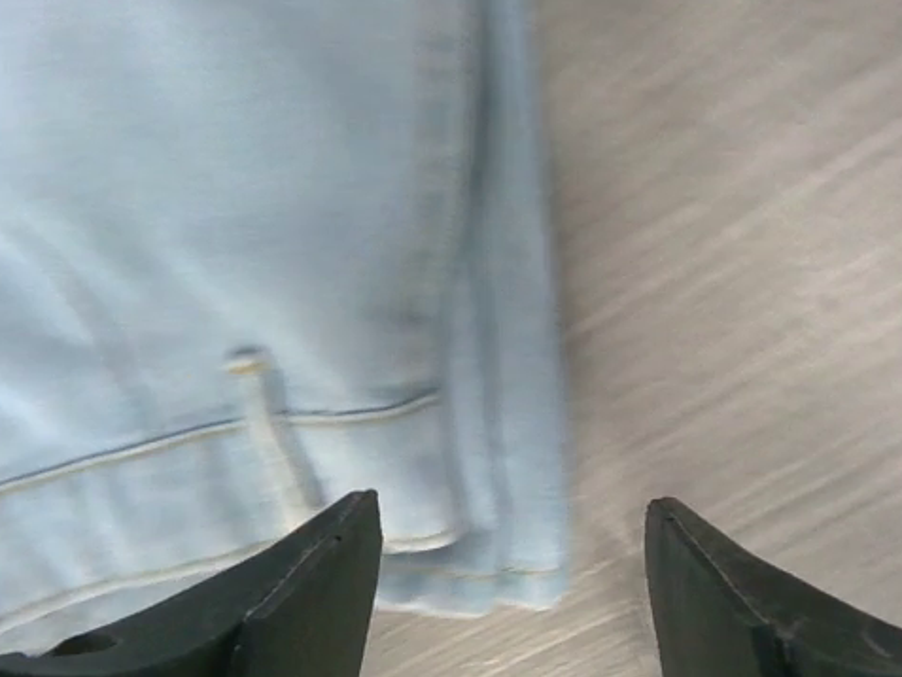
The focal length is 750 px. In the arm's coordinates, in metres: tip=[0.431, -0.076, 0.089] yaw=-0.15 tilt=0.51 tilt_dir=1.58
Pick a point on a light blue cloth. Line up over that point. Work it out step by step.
Light blue cloth: at (239, 252)
Going straight down, the gripper lands at: (532, 409)
Gap right in the image ≈ -0.074 m
Gap up in the image ≈ 0.042 m
Image right, in the arm's axes = (cos(yaw), sin(yaw)) = (cos(-0.15), sin(-0.15)) = (0.989, -0.149)
Image up, in the arm's axes = (-sin(yaw), cos(yaw)) = (0.149, 0.989)
Move = gap right * image right + gap up * image up = -0.074 * (0.989, -0.149) + 0.042 * (0.149, 0.989) = (-0.067, 0.053) m
Target = tip + move = (0.431, -0.076) + (-0.067, 0.053) = (0.364, -0.023) m
Length of the move = sqrt((-0.067)^2 + 0.053^2) = 0.085 m
Lined up already (within 0.02 m)? 0.085 >= 0.02, so no
